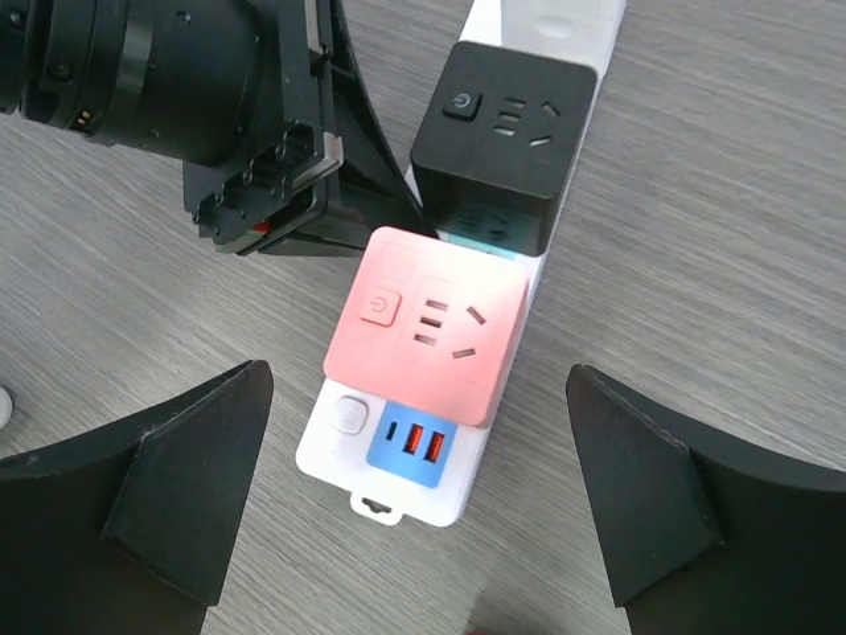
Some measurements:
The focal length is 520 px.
With respect to the fingertips, the plug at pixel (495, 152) shows up on the right side of the frame.
Vertical direction of the plug from the pink outlet in the frame: up
